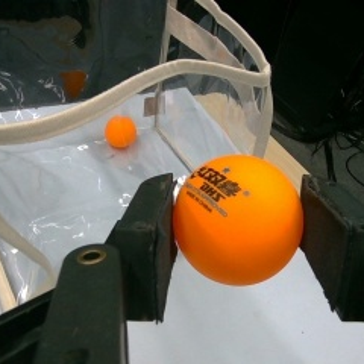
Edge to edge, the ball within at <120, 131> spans 40 millimeters.
